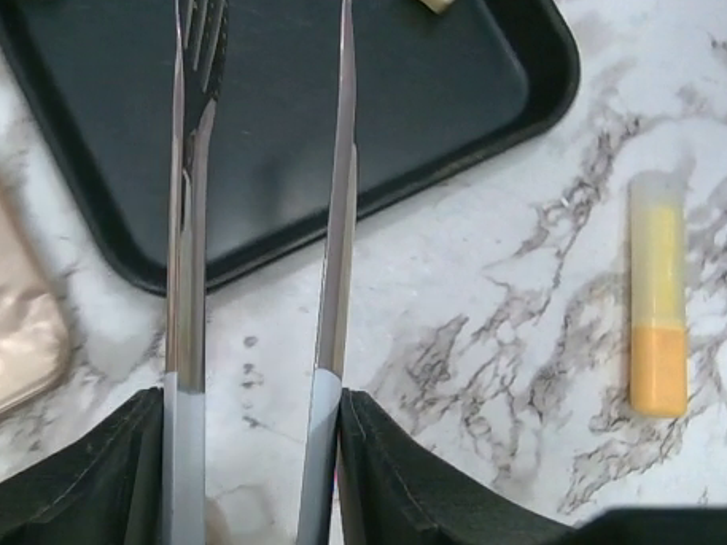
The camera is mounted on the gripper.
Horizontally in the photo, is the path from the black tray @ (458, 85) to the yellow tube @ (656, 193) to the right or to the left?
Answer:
right
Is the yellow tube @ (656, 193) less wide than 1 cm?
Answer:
no
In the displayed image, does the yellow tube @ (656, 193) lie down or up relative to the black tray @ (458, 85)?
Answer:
down
